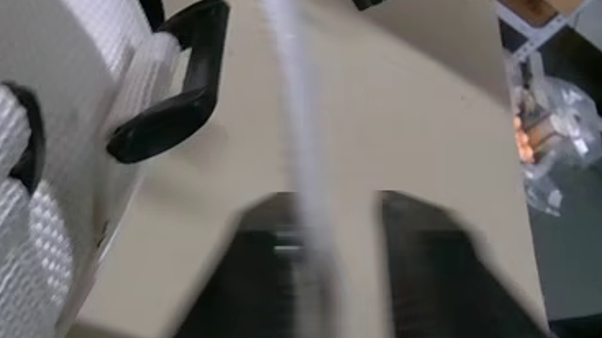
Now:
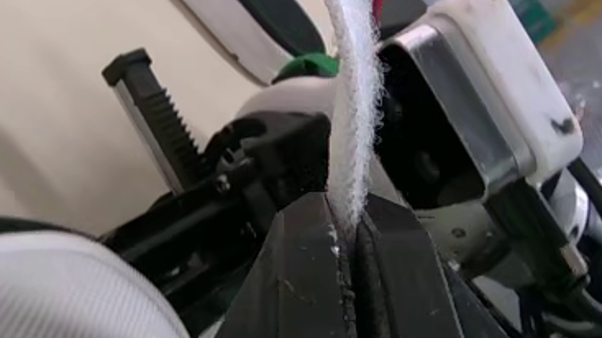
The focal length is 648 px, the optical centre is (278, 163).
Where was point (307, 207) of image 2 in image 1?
on the gripper
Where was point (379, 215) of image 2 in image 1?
on the gripper
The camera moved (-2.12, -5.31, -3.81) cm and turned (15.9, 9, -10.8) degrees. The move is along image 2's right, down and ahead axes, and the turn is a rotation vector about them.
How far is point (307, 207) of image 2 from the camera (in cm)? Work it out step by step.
Same point in image 1: it moves with the camera, so can't triangulate
Depth by eye: about 8.4 cm
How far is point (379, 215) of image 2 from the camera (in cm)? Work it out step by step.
Same point in image 1: it moves with the camera, so can't triangulate
Depth by eye: about 8.1 cm
